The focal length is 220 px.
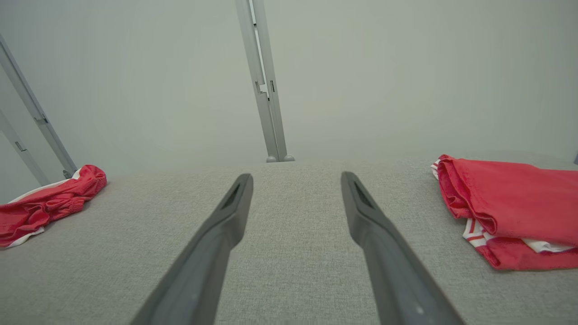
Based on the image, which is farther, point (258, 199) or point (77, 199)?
point (77, 199)

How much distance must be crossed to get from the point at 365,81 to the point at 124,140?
95.0 centimetres

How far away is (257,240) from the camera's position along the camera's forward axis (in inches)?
10.82

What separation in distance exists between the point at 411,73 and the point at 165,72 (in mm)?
767

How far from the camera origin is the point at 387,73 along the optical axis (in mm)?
622

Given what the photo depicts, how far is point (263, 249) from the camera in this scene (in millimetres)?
262

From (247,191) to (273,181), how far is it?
0.300 m

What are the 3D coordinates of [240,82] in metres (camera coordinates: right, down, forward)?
(-0.153, -0.254, 0.714)

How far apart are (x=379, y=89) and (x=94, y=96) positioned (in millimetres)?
1037

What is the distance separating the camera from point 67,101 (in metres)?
0.876

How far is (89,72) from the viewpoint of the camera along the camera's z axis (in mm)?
798

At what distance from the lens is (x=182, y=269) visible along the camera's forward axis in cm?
6.2

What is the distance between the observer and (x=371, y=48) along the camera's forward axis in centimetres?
60.1

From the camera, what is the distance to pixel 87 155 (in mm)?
999

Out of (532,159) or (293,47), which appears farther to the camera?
(293,47)

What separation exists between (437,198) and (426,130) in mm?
455

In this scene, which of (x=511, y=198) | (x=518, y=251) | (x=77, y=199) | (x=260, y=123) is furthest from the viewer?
(x=260, y=123)

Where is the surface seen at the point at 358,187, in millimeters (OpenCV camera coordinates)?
(30, 11, 97)

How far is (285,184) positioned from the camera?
38.3 centimetres

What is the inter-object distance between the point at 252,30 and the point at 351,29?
0.903ft

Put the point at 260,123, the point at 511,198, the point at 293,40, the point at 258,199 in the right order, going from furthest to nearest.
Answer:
the point at 260,123 → the point at 293,40 → the point at 258,199 → the point at 511,198

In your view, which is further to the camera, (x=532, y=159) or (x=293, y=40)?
(x=293, y=40)

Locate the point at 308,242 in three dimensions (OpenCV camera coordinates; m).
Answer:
(0.023, 0.094, 0.261)
